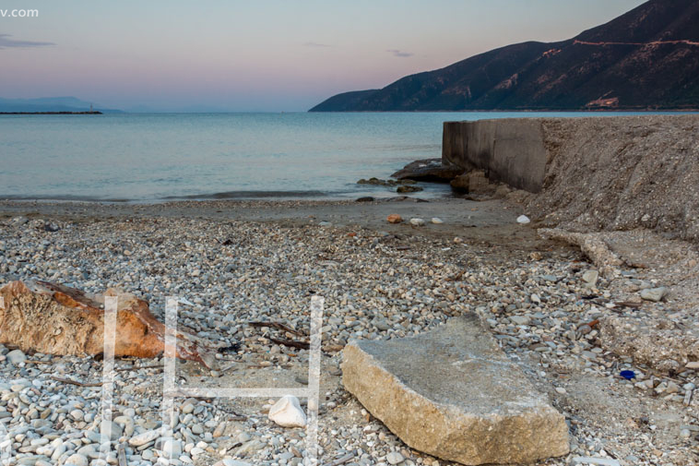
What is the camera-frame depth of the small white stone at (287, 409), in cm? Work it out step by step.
Opposite edges: (268, 415), (306, 415)
Actual size across the line of sight ~ 22.6 cm
Size in the image = 306 - 268 = 38 px
Focal length ~ 540 px
Depth = focal length * actual size / size in the image = 540 * 22.6 / 38 = 321.2 cm
